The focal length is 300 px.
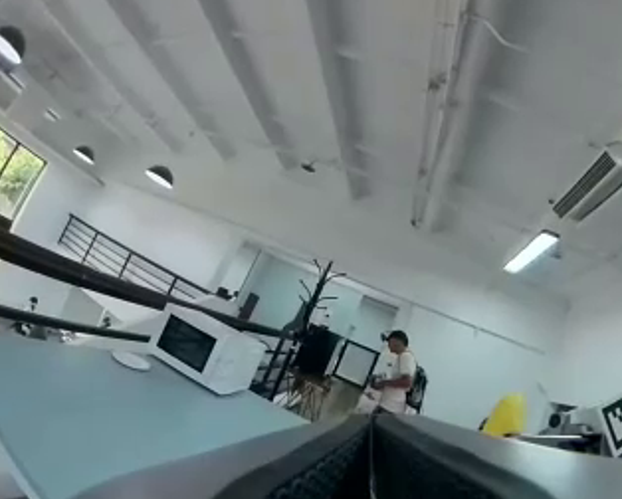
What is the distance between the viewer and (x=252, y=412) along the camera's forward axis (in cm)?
112.3

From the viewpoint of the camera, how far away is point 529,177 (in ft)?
8.60

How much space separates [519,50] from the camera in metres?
1.66

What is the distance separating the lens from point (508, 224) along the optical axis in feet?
11.22

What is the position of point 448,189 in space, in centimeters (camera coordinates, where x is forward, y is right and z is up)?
(365.4, 179.2, 83.0)

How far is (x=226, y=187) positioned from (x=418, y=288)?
13.847ft

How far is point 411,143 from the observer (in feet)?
11.26

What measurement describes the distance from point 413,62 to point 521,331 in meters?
4.06

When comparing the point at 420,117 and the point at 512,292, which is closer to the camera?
the point at 420,117

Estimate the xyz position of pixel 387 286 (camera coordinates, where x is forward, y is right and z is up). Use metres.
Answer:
(4.643, 1.212, -0.586)

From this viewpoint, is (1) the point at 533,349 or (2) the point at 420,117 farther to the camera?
(1) the point at 533,349

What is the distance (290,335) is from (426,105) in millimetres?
2365

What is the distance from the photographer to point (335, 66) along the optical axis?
9.534ft

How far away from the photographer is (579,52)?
4.479 ft

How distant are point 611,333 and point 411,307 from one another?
286.4cm

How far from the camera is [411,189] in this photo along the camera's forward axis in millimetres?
4185

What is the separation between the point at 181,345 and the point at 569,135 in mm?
3180

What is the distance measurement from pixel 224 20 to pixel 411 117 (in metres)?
2.45

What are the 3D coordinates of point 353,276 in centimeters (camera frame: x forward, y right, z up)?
(484.8, 69.1, -43.7)

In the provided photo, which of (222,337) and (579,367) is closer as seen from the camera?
(222,337)

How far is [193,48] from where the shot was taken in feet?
12.14

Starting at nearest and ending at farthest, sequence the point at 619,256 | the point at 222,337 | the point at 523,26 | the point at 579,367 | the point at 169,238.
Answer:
the point at 222,337, the point at 523,26, the point at 619,256, the point at 579,367, the point at 169,238

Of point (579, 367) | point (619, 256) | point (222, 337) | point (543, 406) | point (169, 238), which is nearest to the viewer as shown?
point (222, 337)
